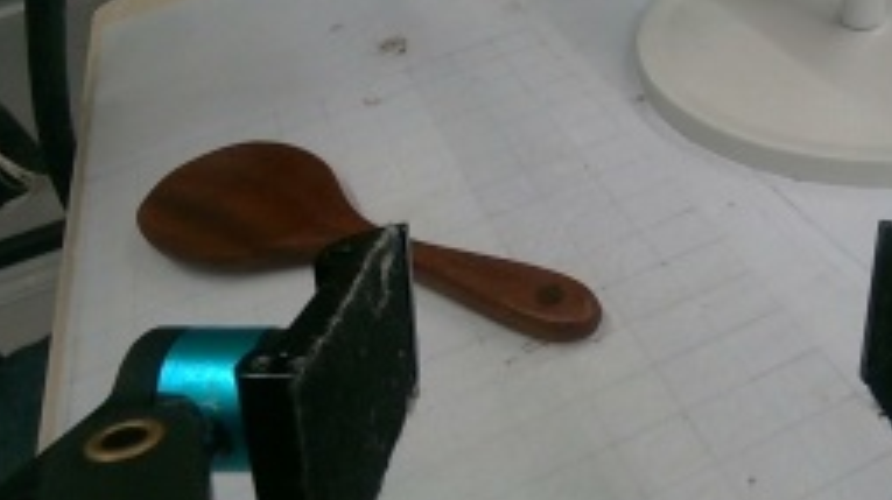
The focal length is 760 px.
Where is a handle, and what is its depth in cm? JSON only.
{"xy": [522, 295], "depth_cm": 25.6}
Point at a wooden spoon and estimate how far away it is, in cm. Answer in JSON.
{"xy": [246, 208], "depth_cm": 32.5}
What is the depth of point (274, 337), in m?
0.077
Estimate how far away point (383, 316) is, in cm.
9.3
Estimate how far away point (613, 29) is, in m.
0.404
